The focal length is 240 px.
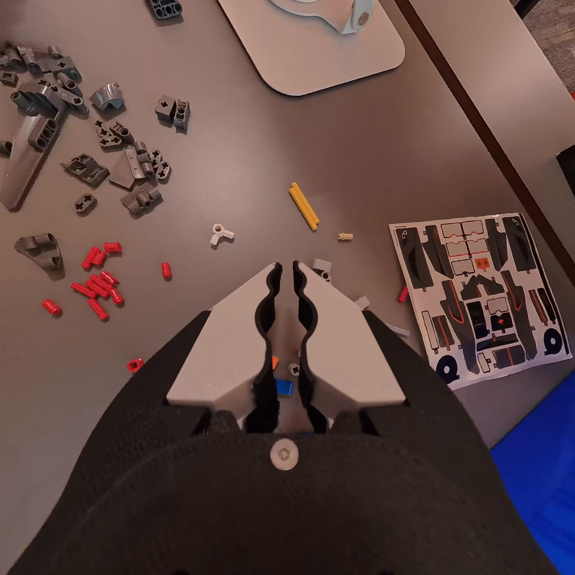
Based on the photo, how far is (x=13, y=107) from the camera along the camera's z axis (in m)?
0.171

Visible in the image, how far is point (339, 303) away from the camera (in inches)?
3.88

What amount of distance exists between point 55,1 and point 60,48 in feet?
0.146

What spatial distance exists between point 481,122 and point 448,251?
16.5 centimetres

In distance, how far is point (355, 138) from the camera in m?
0.228

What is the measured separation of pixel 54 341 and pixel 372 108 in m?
0.324

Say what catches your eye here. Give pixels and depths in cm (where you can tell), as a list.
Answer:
- sticker sheet [479, 295]: 22.2 cm
- light grey connector [323, 269]
- tan peg [344, 236]: 20.2 cm
- white angled connector [221, 234]: 18.0 cm

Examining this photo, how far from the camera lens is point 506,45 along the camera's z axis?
296 mm

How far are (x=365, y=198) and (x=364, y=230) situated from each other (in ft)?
0.101

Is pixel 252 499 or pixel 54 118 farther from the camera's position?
pixel 54 118

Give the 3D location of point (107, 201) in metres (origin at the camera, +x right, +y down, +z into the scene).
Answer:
(-0.129, -0.062, 0.174)

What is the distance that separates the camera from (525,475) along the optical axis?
16.5 cm

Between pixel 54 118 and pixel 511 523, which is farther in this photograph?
pixel 54 118

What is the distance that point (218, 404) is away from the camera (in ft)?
0.206

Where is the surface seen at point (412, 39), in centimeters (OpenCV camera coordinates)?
(13.8, -27.4, 26.6)

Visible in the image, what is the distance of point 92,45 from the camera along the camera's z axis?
7.51 inches

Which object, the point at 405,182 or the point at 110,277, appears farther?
the point at 405,182

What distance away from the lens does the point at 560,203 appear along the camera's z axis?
0.880 feet
